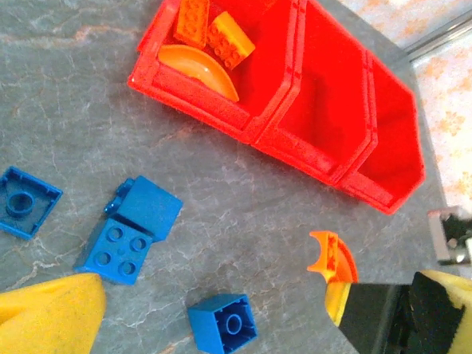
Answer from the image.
**Question:** Relative to the gripper's current aim, how far over and up or down is the small blue brick at x=222, y=323?
[A] 1 in left, then 5 in up [B] 1 in left, then 5 in down [C] 1 in right, then 5 in up [D] 1 in right, then 5 in down
**Answer:** B

**Question:** How far must the jaws travel forward to reach the level of the small blue brick at x=222, y=323?
[A] 2 in [B] 11 in [C] 3 in [D] 6 in
**Answer:** C

**Question:** You're trying to reach the binned orange brick at x=231, y=44. Move left or right?
[A] left [B] right
**Answer:** A

**Question:** Measured only along the gripper's pointing direction, how far away from the fingertips is the binned orange brick at x=231, y=44?
[A] 21 in [B] 11 in
**Answer:** B

**Question:** Looking through the gripper camera, what's the vertical distance between the gripper's aim line and the binned orange brick at x=231, y=44?
[A] 2 in down [B] 2 in up
**Answer:** B

